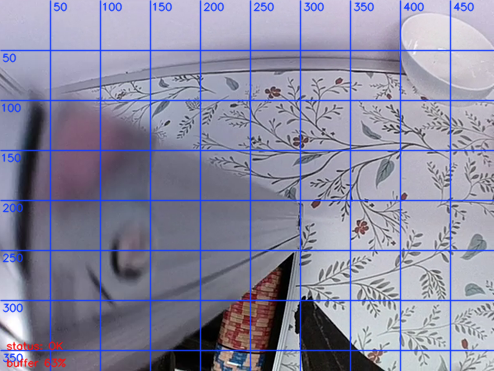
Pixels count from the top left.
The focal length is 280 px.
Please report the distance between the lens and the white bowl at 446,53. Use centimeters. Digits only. 24.0
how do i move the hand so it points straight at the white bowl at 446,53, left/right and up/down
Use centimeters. 24.9 right / 10.9 up
